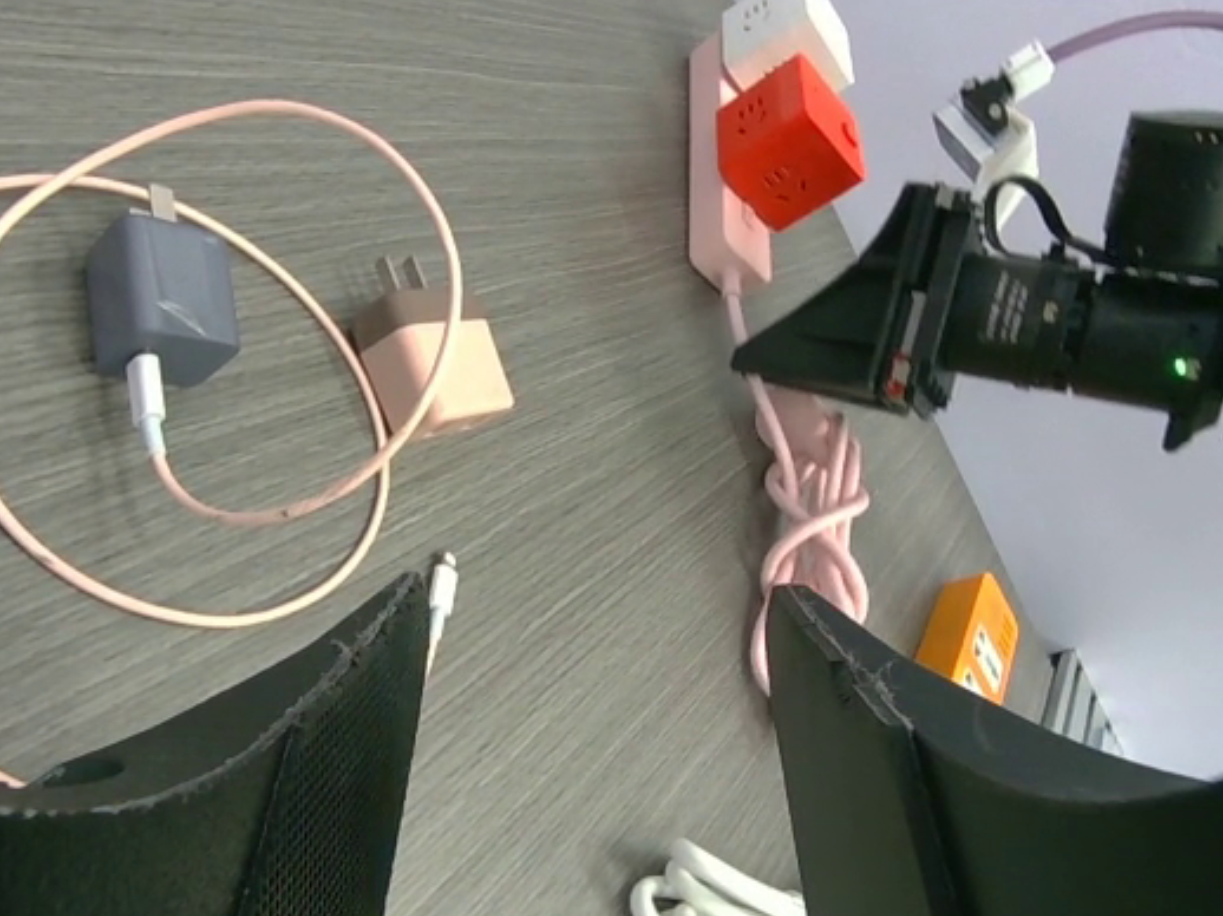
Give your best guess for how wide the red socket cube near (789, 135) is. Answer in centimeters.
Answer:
Around 7.8 centimeters.
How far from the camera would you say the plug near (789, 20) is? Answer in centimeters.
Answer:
Around 54.1 centimeters.
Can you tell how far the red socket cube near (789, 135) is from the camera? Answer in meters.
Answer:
Around 0.493 meters.
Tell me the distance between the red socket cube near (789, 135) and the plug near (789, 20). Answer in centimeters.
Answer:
Around 9.9 centimeters.
